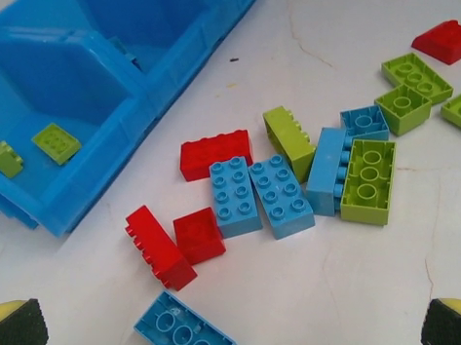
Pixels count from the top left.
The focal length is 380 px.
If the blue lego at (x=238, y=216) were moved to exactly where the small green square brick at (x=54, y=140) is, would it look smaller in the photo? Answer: yes
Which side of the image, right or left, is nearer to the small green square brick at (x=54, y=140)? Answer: left
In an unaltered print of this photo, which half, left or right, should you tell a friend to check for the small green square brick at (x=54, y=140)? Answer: left
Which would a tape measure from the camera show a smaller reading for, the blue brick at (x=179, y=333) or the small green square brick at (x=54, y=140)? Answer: the blue brick
